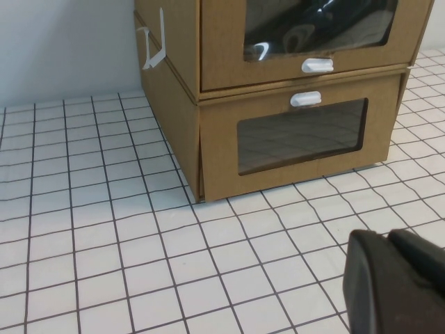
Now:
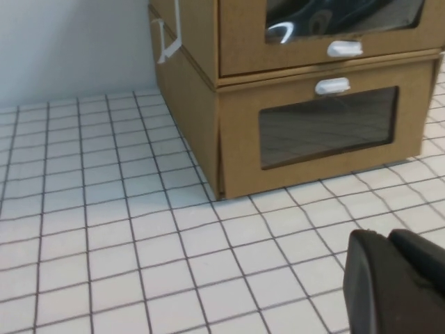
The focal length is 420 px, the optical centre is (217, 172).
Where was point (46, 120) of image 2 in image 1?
[33, 122]
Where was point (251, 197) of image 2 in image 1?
[228, 200]
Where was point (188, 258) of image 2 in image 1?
[168, 258]
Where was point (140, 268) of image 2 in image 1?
[124, 268]
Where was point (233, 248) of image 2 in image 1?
[210, 248]
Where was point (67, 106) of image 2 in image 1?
[53, 108]
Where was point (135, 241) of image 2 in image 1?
[119, 242]
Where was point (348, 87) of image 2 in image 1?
[320, 100]
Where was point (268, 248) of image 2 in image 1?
[242, 249]
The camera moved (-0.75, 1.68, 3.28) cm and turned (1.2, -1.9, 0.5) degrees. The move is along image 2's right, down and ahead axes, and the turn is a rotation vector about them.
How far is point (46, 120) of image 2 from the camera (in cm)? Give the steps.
Match in image 1: (33, 122)
Lens distortion: small
With the camera's turn undone = (33, 122) rotated by (-1.2, 1.9, -0.5) degrees = (49, 133)
Disparity in y = 133 − 120 = 13 px
Pixels from centre = 133 − 172 = -39 px
Depth = (focal length × move down − pixels from centre × move ahead) ÷ disparity = (420 × 1.68 − (-39) × 3.28) ÷ 13 = (705.6 − (-127.92)) ÷ 13 = 833.52 ÷ 13 = 64.1 cm
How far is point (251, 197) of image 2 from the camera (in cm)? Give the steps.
Match in image 1: (228, 200)
Lens distortion: small
With the camera's turn undone = (228, 200) rotated by (-1.2, 1.9, -0.5) degrees = (242, 209)
Disparity in y = 209 − 197 = 12 px
Pixels from centre = 209 − 172 = 37 px
Depth = (focal length × move down − pixels from centre × move ahead) ÷ disparity = (420 × 1.68 − 37 × 3.28) ÷ 12 = (705.6 − 121.36) ÷ 12 = 584.24 ÷ 12 = 48.7 cm
